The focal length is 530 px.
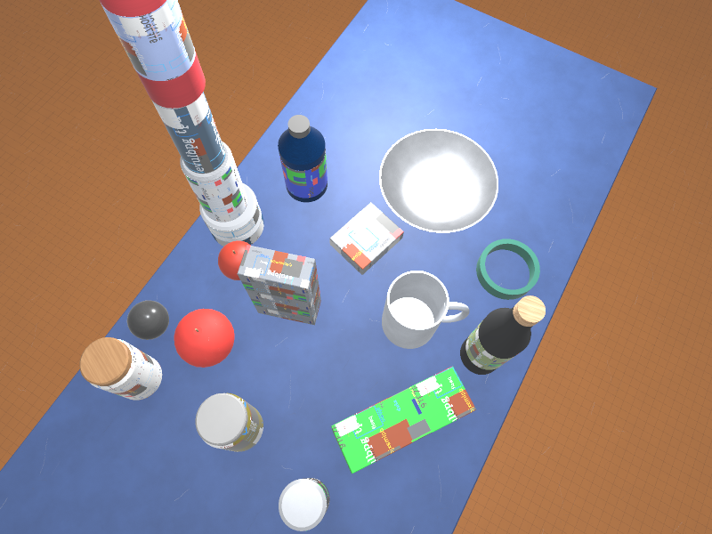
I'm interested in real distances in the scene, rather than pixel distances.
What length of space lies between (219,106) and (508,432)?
4.740ft

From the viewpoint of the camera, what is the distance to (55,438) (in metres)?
0.725

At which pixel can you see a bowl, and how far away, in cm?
[439, 181], 88.1 cm

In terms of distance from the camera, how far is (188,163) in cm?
64.1

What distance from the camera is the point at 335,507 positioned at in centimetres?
69.9

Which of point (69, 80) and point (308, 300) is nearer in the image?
point (308, 300)

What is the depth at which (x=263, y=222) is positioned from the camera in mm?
844

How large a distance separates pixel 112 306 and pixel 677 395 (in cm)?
170.0

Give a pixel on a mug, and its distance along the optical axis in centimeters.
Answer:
(417, 309), 79.8 centimeters

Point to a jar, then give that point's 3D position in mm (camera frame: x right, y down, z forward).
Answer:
[120,368], at (-284, 123, 635)

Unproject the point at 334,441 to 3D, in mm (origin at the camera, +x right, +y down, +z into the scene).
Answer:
(-30, 243, 730)

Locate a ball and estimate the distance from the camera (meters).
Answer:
[148, 319], 0.733 meters

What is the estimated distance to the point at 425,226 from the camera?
2.725ft

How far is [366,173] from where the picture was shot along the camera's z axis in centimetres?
88.8

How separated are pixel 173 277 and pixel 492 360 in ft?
1.604

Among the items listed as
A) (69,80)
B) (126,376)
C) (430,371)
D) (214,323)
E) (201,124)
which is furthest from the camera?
(69,80)

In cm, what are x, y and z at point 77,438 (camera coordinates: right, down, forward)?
(-38.3, 23.6, 72.5)

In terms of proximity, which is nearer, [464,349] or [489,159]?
[464,349]

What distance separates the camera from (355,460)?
24.76 inches

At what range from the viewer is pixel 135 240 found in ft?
5.518

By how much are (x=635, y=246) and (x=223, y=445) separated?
154.9cm
